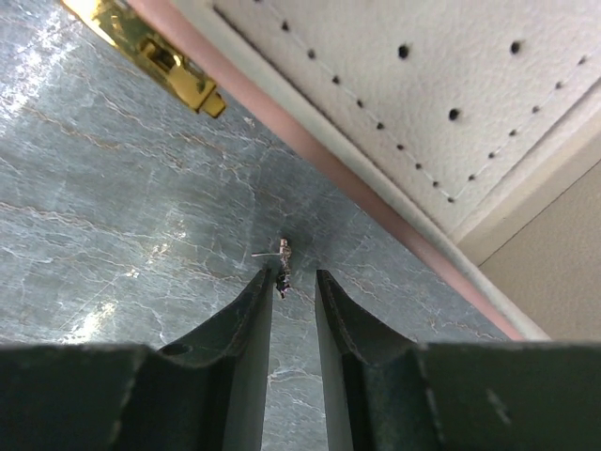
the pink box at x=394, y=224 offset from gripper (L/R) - 0.6 in to the right
